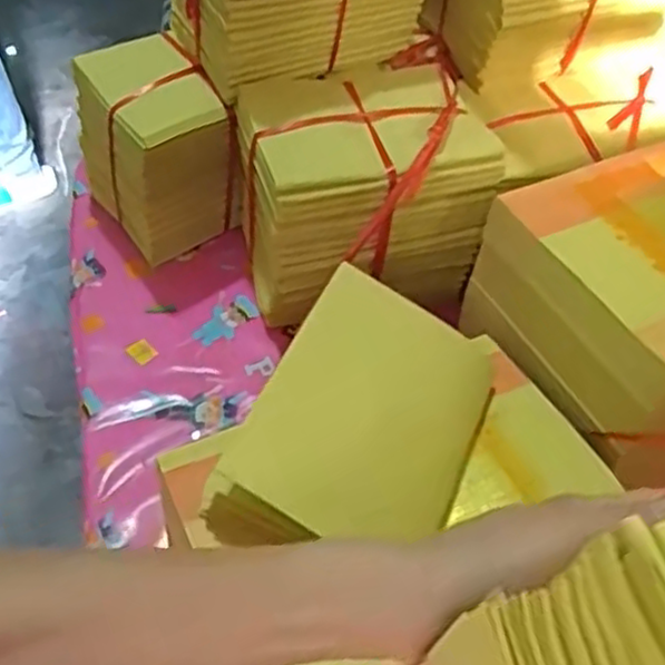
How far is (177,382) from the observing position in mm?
592

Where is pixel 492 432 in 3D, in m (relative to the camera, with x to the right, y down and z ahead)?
(0.094, 0.059, 0.484)

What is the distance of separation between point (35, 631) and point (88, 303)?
1.182ft

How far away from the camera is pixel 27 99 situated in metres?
1.920

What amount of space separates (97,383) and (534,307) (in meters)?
0.322

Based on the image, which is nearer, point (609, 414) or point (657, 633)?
point (657, 633)

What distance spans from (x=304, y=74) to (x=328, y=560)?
1.313 ft

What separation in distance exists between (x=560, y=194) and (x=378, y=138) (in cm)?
13.1

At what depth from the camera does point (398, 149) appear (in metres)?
0.549

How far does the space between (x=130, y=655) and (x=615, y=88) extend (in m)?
0.568

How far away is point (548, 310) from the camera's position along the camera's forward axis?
1.611 ft

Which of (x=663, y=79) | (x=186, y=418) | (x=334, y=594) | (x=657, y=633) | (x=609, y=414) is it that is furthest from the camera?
(x=663, y=79)

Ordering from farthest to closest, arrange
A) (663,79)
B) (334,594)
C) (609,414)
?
1. (663,79)
2. (609,414)
3. (334,594)

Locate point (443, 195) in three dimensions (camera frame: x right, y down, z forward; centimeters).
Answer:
(7.6, -9.6, 54.7)

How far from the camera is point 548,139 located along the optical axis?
588mm

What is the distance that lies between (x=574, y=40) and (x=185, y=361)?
390 mm

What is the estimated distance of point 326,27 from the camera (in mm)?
565

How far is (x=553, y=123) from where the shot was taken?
1.947 ft

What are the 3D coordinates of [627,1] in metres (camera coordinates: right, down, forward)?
(0.225, -0.255, 0.610)

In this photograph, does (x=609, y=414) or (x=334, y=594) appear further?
(x=609, y=414)

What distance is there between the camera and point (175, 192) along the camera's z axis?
608 millimetres

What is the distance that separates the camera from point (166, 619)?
0.309 m

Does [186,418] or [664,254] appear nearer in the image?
[664,254]
